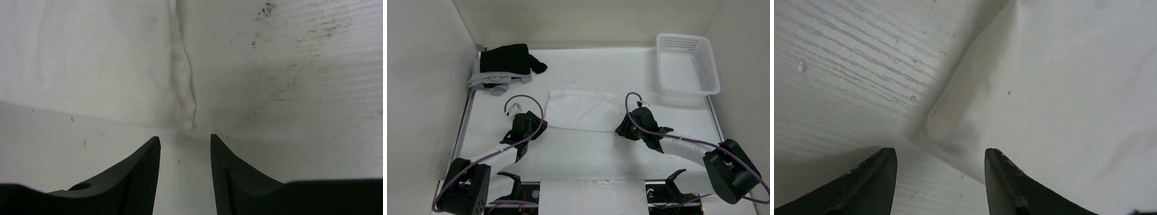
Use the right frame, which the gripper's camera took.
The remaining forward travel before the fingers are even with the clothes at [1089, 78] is 0.088 m.
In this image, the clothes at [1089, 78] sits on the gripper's right.
